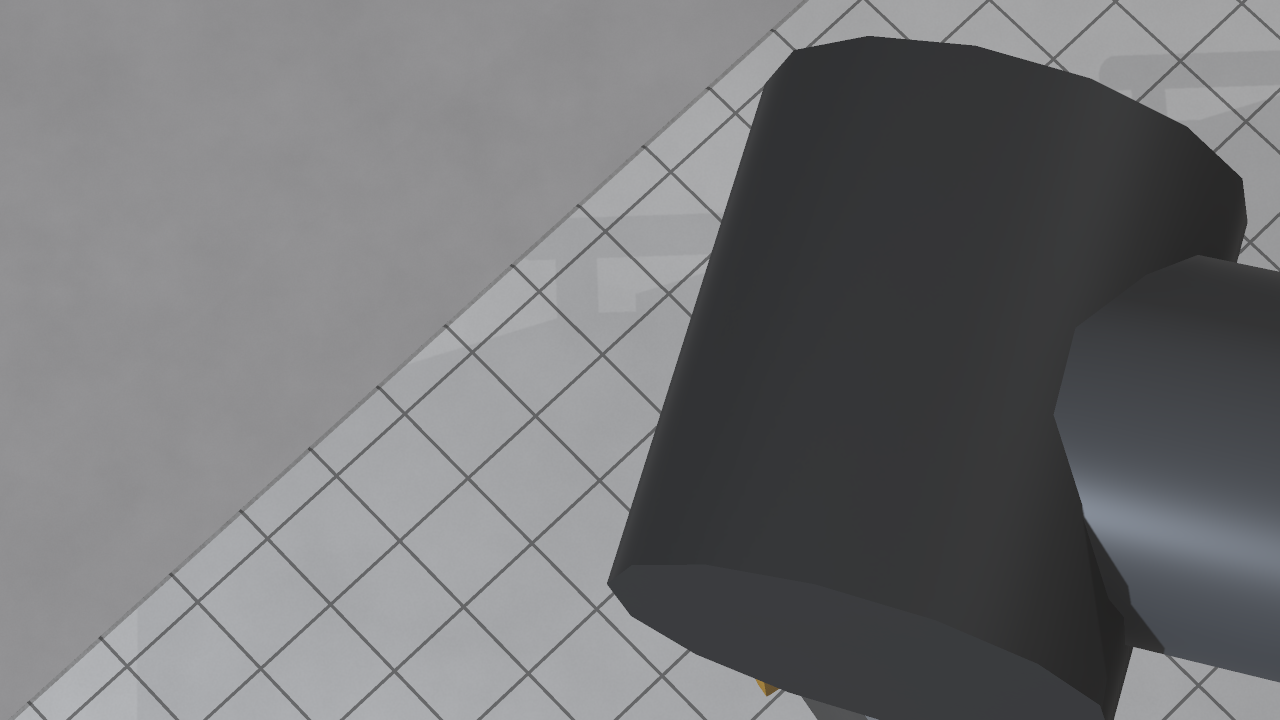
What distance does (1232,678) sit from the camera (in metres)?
1.119

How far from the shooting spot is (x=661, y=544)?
0.551 meters

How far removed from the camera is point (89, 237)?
1820mm

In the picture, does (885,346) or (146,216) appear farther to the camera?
(146,216)

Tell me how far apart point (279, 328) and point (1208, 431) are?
1.299 meters

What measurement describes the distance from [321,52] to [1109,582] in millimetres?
1341

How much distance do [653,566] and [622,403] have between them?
1.955 ft

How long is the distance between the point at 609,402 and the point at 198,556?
145 millimetres

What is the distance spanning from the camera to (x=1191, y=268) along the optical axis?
0.559 m

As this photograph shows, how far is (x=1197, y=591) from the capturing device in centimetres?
54.2

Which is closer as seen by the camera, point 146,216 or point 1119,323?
point 1119,323

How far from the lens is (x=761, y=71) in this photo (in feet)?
3.875

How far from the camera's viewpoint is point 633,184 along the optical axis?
116.9 cm

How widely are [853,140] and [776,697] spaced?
22.74 inches

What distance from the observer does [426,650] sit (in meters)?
1.122

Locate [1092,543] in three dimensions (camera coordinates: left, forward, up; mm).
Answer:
(-71, 545, -29)

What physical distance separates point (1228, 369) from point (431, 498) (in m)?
0.622

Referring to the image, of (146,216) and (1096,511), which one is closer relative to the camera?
(1096,511)

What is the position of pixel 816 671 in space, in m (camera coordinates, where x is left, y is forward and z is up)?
(-0.030, 0.588, -0.053)

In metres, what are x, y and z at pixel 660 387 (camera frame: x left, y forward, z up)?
(-0.007, 1.148, -0.009)

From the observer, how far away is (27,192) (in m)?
1.827
